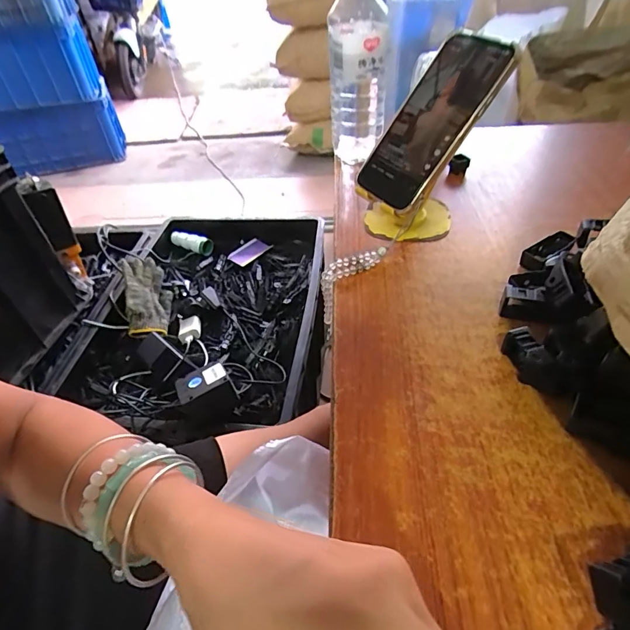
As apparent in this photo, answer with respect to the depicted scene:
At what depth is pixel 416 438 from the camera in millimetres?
274

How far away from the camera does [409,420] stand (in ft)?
0.93

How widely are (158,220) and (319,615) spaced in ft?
5.82

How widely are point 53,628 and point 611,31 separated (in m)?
1.20

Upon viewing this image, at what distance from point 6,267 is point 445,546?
0.74 metres

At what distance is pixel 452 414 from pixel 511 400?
0.04 meters

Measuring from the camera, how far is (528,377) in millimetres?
297

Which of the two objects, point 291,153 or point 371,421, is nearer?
point 371,421

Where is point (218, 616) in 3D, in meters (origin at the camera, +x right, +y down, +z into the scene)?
(-0.032, 0.099, 0.137)

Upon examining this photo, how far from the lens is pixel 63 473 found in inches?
9.31

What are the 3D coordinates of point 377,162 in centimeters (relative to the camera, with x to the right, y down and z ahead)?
(6.4, -15.5, 42.3)

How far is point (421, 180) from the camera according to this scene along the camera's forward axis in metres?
0.39

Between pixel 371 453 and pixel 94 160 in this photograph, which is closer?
pixel 371 453

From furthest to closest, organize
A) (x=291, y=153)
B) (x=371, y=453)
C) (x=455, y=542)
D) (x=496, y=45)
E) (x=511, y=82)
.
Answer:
(x=291, y=153), (x=511, y=82), (x=496, y=45), (x=371, y=453), (x=455, y=542)

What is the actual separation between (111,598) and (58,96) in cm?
226.2

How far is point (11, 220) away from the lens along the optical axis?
2.155 ft

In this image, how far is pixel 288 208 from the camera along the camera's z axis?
5.957 feet

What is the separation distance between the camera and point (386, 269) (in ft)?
1.32

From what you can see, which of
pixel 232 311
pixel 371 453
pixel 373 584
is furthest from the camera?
pixel 232 311

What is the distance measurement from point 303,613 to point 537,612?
14.6 cm

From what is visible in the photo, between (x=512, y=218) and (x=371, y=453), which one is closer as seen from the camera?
(x=371, y=453)

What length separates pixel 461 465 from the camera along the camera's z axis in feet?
0.85

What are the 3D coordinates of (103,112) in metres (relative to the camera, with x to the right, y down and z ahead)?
(-1.025, -0.983, 2.021)
